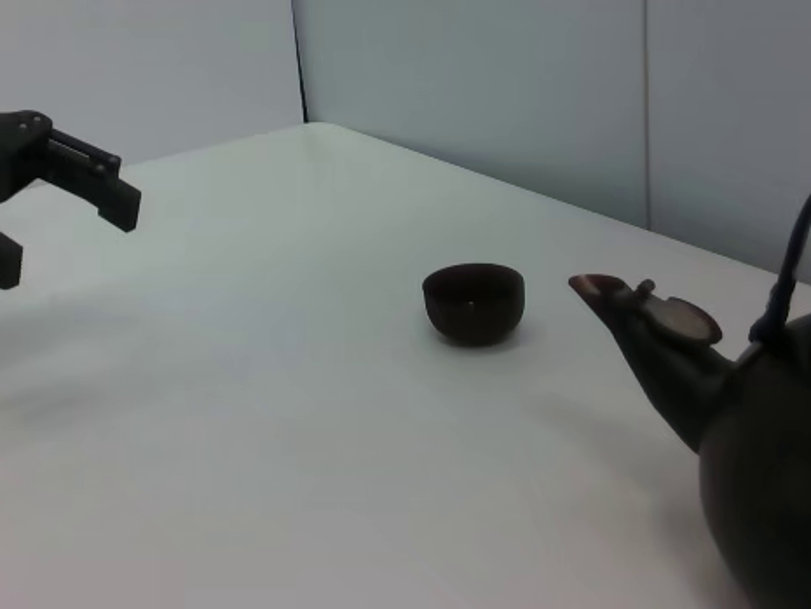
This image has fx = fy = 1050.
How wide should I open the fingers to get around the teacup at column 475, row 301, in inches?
Maybe 1.9in.
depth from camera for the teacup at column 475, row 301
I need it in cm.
About 53.0cm.
